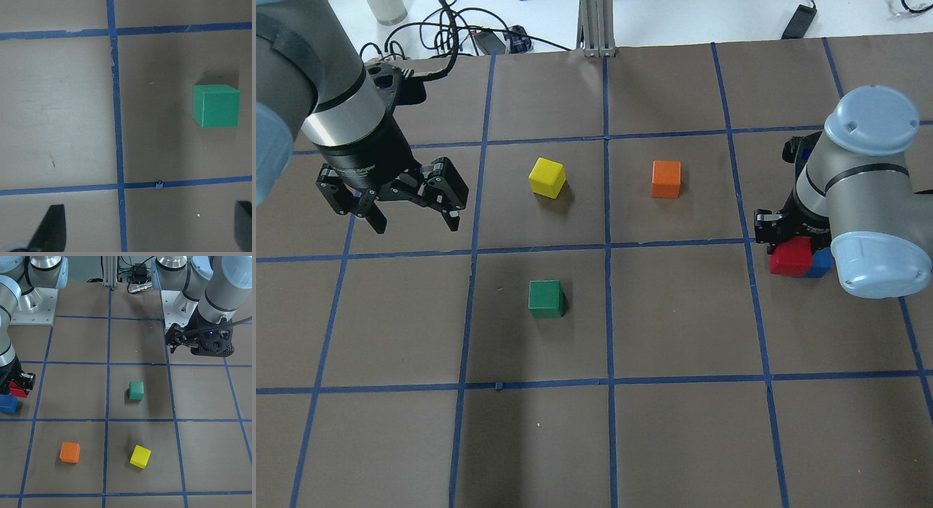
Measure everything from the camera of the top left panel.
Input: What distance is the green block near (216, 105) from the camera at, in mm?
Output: Roughly 371mm
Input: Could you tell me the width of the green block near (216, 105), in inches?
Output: Roughly 2.5in
